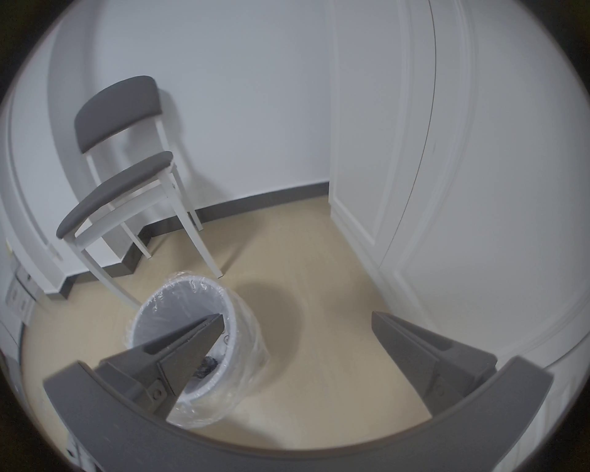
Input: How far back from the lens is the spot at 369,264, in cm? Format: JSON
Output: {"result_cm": 51.5}
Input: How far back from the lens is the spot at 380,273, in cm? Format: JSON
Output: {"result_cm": 44.8}
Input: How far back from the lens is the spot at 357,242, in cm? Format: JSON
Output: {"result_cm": 57.3}
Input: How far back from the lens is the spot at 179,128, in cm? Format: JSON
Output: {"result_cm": 51.5}
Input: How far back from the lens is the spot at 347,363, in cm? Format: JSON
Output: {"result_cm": 33.8}
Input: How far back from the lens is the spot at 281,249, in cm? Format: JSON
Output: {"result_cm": 66.2}
